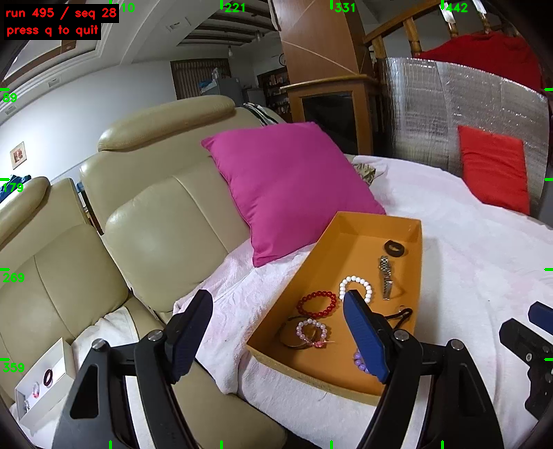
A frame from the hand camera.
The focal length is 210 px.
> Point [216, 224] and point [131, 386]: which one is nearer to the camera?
Pretty sure it's point [131, 386].
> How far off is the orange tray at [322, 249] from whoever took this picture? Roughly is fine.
It's about 0.42 m away.
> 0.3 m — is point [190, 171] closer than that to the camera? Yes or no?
no
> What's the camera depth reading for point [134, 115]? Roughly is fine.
Roughly 0.45 m.
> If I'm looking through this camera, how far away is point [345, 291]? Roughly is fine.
The camera is 0.35 m from point [345, 291].
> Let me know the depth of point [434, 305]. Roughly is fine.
Looks like 0.27 m.
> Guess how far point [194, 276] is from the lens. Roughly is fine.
Depth: 0.45 m.
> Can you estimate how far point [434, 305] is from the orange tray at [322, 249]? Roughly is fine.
About 0.25 m apart.
